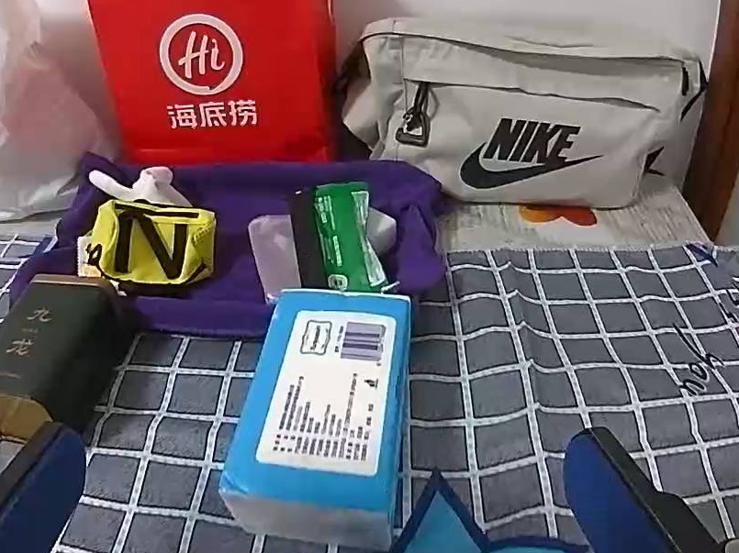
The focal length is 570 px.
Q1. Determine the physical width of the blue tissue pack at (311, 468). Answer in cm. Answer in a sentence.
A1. For the blue tissue pack at (311, 468), the width is 9.1 centimeters.

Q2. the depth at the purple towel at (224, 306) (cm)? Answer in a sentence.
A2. From the viewpoint of this photo, the purple towel at (224, 306) is 40.8 centimeters away.

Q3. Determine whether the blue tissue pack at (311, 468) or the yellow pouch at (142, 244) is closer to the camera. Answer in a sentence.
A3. Of the yellow pouch at (142, 244) and the blue tissue pack at (311, 468), the one nearer the lens is the blue tissue pack.

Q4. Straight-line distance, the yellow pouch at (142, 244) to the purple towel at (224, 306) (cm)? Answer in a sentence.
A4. A string stretched from the yellow pouch at (142, 244) to the purple towel at (224, 306) would measure 11.2 centimeters.

